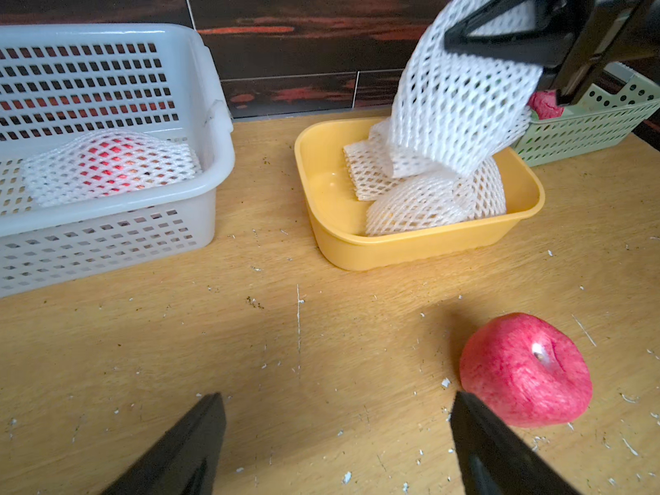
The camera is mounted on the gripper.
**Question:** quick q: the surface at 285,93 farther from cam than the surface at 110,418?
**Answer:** yes

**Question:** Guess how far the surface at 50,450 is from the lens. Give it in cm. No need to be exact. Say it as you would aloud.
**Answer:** eighteen centimetres

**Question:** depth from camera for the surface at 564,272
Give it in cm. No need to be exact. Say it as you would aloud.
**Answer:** thirty-one centimetres

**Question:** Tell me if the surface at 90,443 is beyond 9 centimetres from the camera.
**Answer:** yes

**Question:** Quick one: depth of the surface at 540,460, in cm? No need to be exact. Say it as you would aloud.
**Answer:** seven centimetres

